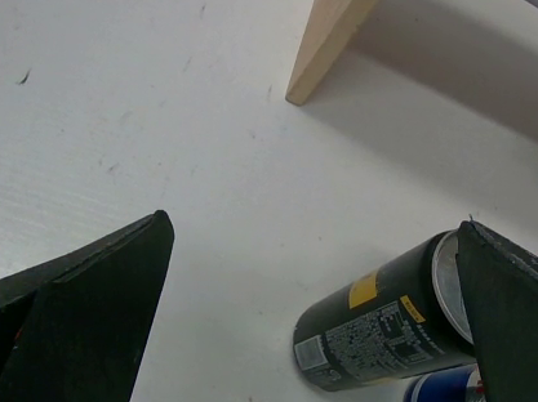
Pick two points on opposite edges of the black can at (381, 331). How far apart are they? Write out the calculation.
True size ≈ 5.3 cm
Endpoints: (370, 272), (391, 379)
Size in the image = sqrt((391 - 370)^2 + (379 - 272)^2) = 109 px
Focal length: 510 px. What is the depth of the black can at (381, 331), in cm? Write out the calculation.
Distance from the camera = focal length * true size / size in the image = 510 * 5.3 / 109 = 24.8 cm
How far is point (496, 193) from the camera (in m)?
0.460
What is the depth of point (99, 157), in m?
0.316
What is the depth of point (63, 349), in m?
0.092
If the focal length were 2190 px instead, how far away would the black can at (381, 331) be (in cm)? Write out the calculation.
Distance from the camera = focal length * true size / size in the image = 2190 * 5.3 / 109 = 106.5 cm
